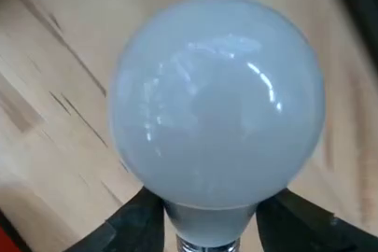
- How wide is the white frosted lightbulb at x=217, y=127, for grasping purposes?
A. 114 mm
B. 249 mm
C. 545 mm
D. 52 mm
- D
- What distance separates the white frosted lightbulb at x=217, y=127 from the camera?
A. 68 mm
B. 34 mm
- A
